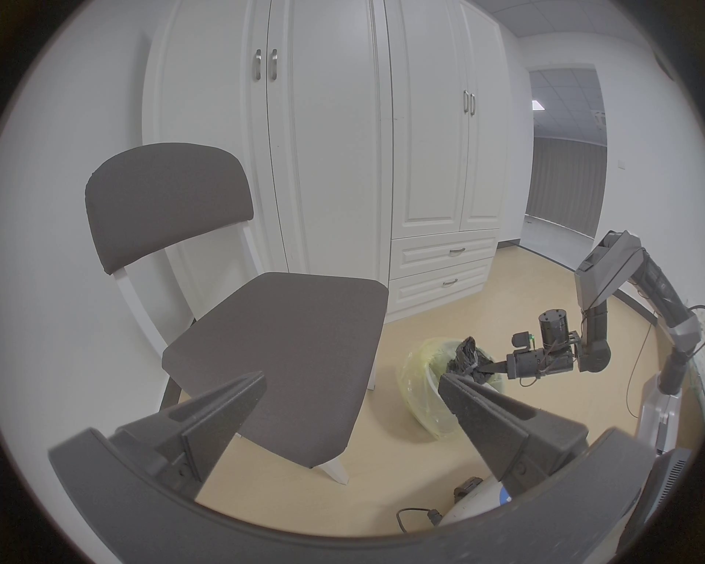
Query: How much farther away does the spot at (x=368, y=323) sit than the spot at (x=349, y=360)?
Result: 6.9 centimeters
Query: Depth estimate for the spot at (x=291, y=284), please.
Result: 45.4 centimeters
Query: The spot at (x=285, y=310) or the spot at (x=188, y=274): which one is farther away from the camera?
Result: the spot at (x=188, y=274)
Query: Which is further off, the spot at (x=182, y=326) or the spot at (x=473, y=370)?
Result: the spot at (x=182, y=326)
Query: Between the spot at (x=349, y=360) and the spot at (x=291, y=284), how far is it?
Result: 26.8 centimeters
